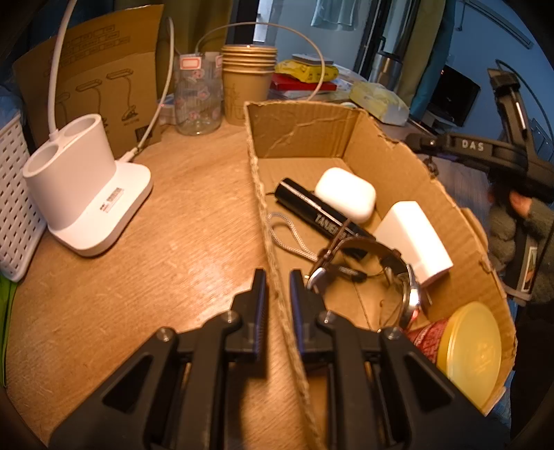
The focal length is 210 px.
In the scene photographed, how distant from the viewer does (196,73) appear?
0.175m

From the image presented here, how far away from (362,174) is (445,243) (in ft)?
0.375

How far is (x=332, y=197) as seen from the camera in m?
0.164

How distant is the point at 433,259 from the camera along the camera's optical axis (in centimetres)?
10.2

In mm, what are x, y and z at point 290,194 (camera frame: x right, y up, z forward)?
(12, 23, 163)

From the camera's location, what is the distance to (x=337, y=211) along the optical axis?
0.514 ft

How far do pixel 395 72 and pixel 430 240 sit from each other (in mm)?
603

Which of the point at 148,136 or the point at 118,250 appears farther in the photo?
the point at 148,136

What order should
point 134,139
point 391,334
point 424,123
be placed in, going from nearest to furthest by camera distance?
point 391,334
point 134,139
point 424,123

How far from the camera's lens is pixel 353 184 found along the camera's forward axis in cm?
17.0

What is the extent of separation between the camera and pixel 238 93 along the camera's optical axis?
0.230 m

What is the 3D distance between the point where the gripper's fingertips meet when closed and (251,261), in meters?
0.021

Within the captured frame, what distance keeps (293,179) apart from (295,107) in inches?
2.80

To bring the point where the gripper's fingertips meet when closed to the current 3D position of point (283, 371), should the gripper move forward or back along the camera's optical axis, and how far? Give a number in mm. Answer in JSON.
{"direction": "back", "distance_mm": 31}

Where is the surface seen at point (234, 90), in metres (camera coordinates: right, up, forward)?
(-0.050, 0.168, 0.227)

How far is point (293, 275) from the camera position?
0.114 metres

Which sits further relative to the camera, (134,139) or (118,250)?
(134,139)

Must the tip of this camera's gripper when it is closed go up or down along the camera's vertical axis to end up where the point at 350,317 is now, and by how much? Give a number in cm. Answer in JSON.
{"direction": "down", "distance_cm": 2.6}

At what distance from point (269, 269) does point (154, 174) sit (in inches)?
5.88

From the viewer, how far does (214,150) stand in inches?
8.80

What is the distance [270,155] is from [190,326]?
176mm

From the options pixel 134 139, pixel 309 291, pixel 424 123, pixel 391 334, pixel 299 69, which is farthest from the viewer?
pixel 424 123

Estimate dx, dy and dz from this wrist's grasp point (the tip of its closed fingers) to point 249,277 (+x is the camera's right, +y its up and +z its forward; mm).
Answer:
(-16, 0, 4)

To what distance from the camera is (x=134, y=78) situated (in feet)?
0.481

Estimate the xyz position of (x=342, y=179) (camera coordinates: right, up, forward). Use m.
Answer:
(0.058, 0.038, 0.172)

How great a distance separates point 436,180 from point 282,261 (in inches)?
5.10

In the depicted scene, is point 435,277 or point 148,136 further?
point 148,136
